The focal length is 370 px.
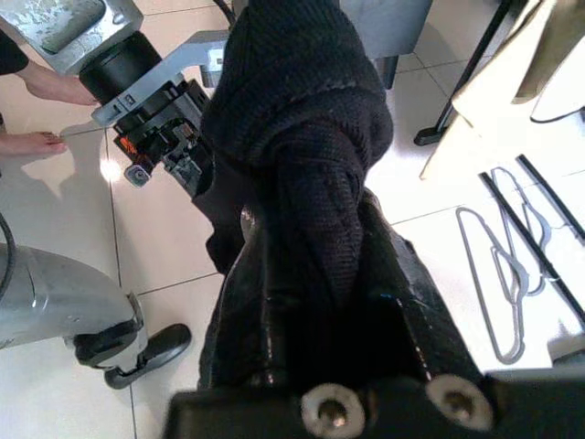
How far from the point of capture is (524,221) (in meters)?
0.986

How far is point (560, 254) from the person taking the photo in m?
0.954

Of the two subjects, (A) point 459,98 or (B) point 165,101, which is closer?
(B) point 165,101

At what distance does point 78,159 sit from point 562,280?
52.70 inches

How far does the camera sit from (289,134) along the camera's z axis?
6.7 cm

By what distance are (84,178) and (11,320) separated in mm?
807

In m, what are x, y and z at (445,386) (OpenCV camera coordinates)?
(0.024, 0.027, 0.058)

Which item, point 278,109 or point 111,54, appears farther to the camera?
point 111,54

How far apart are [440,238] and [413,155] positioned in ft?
0.888

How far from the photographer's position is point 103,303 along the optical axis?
0.428 meters

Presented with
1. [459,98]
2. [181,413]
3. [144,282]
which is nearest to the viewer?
[181,413]

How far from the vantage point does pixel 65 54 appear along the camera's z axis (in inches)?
7.28

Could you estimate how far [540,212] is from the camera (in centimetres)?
100.3

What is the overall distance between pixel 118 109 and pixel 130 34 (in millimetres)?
40

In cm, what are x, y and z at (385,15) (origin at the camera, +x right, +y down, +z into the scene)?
(24.2, -52.6, 95.2)

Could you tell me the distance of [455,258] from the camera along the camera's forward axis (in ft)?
3.066

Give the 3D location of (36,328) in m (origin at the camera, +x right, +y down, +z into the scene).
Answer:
(-0.245, 0.108, 0.348)

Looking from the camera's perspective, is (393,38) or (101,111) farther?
(393,38)

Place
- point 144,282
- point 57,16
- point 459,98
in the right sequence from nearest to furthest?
point 57,16, point 459,98, point 144,282

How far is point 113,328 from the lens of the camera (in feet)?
1.553

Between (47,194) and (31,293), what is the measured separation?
80.4 centimetres

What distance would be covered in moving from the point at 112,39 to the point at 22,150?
105.7 cm

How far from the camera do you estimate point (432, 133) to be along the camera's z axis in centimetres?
107.0
